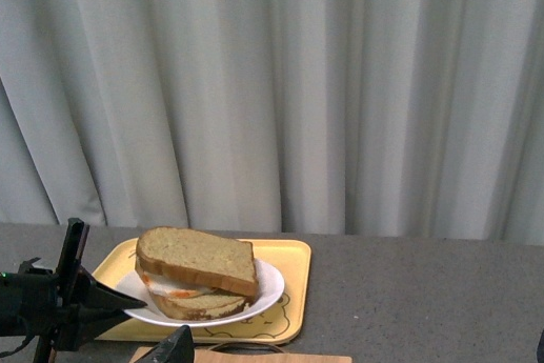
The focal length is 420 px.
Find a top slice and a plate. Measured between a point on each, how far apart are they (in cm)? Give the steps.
Top slice: at (189, 256), depth ≈ 50.3 cm
Plate: at (272, 282), depth ≈ 53.7 cm
Difference across the image ≈ 10.1 cm
Depth difference = 53.7 - 50.3 = 3.4 cm
Total distance = √(difference across the image² + depth difference²) = √(10.1² + 3.4²) = 10.7 cm
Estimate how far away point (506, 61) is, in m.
0.57
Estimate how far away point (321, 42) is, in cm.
57.0
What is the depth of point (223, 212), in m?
0.72
